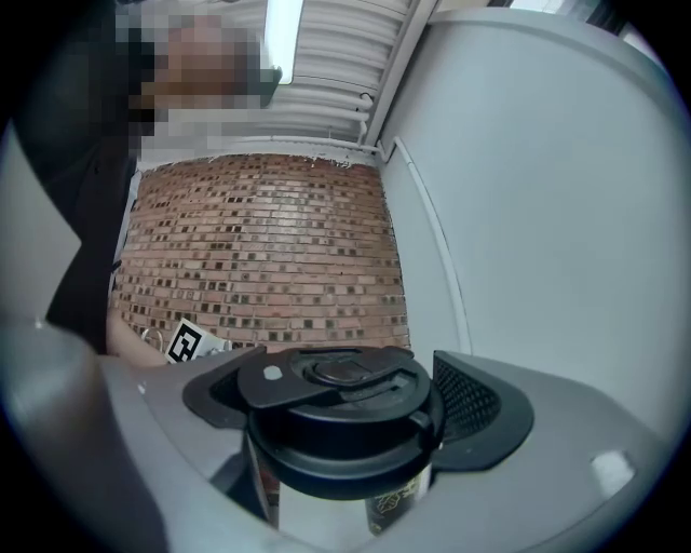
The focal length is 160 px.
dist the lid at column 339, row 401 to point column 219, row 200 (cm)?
133.6 cm.
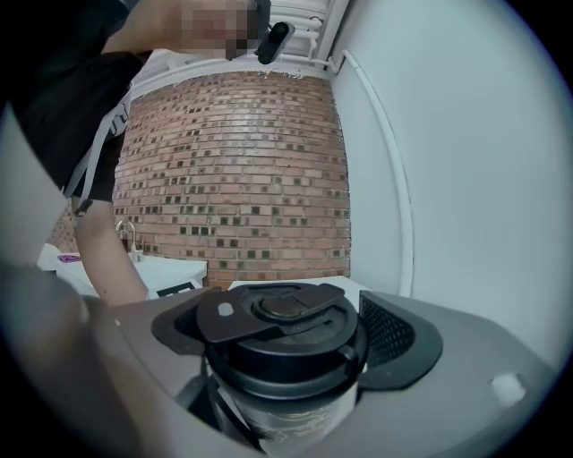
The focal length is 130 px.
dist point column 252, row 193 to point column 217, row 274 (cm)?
49.3 cm.
